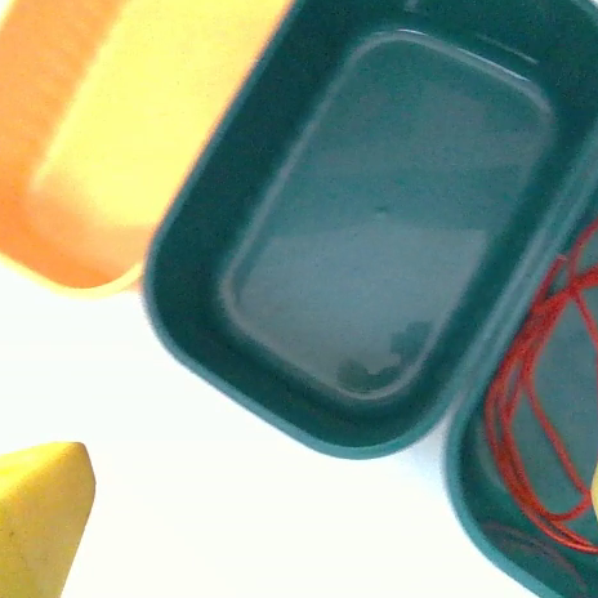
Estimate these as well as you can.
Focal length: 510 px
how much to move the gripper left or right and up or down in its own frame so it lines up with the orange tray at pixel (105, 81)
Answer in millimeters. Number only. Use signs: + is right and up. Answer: (-163, 44)
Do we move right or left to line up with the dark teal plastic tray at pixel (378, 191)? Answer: right
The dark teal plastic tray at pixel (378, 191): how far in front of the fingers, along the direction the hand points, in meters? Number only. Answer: 0.225
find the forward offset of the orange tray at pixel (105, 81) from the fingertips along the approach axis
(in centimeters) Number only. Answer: 30.1
